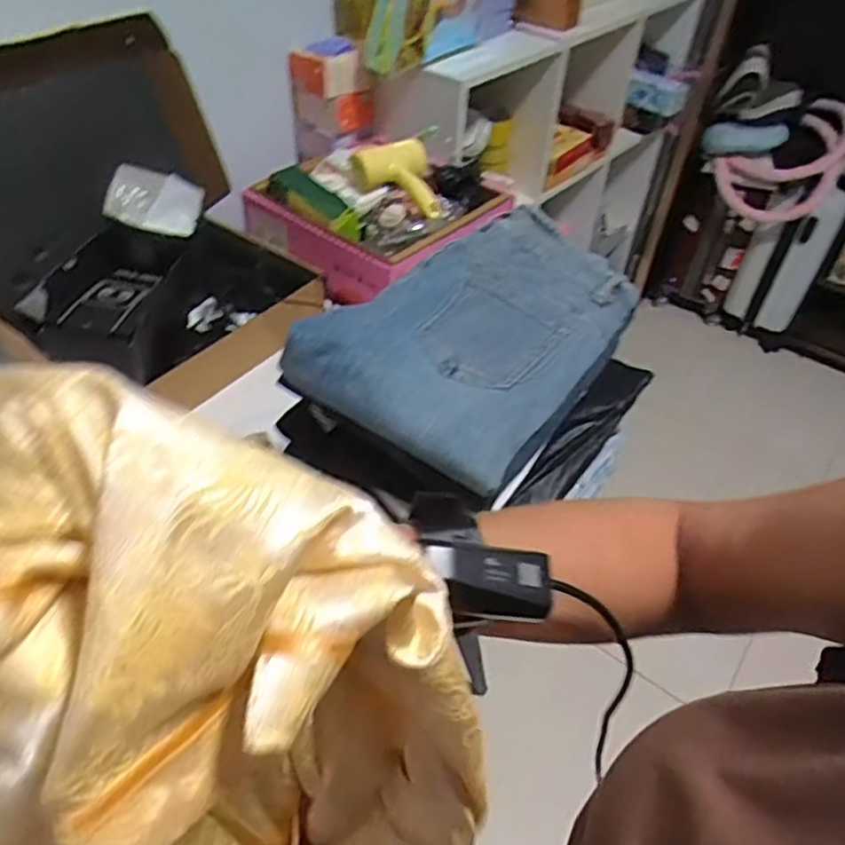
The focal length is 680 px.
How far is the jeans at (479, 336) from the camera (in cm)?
68.3
